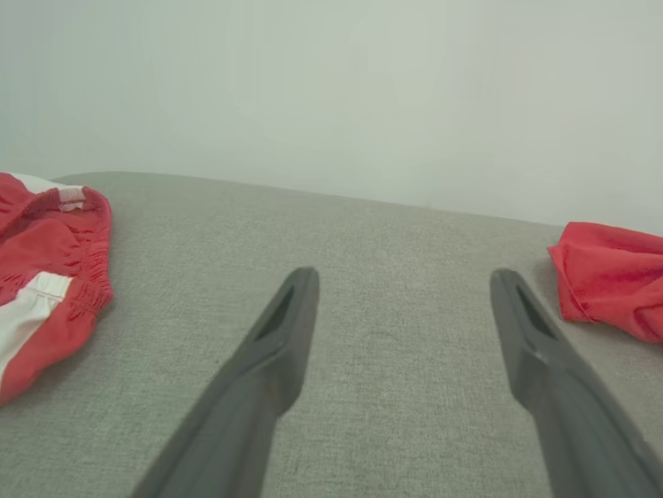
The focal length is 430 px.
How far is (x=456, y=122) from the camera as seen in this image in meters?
0.623

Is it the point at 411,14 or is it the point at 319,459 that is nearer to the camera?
the point at 319,459

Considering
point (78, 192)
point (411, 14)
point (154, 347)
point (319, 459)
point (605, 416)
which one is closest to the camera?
point (605, 416)

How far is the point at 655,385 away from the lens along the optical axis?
0.250 meters

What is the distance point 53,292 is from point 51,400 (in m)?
0.061

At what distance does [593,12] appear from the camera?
21.21 inches

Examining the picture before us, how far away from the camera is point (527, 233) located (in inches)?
17.30

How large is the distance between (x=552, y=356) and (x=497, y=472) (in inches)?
6.54

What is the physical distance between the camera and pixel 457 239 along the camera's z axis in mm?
408

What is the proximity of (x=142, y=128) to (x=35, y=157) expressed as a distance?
0.182 meters

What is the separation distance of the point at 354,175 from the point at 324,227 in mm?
286

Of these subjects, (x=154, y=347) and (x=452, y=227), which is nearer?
(x=154, y=347)

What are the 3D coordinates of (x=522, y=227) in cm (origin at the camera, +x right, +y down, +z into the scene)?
(21.5, -2.5, 45.9)

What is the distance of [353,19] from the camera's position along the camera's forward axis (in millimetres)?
580

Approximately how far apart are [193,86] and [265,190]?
255 mm

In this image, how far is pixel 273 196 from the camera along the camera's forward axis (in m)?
0.473

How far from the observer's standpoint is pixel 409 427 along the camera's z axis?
22.2 centimetres

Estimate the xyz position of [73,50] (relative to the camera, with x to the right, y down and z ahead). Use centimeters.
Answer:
(-35.1, -27.3, 63.7)

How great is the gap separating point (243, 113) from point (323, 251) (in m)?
0.369

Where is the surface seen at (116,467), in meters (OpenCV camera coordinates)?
(-0.099, 0.101, 0.205)

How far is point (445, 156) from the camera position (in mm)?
647

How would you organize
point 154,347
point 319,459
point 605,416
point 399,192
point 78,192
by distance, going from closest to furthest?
point 605,416
point 319,459
point 154,347
point 78,192
point 399,192

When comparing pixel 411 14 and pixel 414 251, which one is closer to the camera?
pixel 414 251
